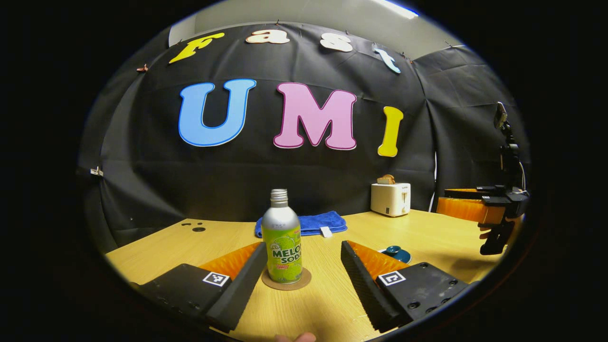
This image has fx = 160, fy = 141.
Question: The white toaster @ [390, 198] and the surface at [365, 82]: distance?
Answer: 25.1 inches

Question: Tell me the distance from the viewpoint to the white toaster @ [390, 198].
Answer: 21.8 inches

Question: What depth would a depth sensor at the camera report for the surface at [330, 178]?
Answer: 23.2 inches

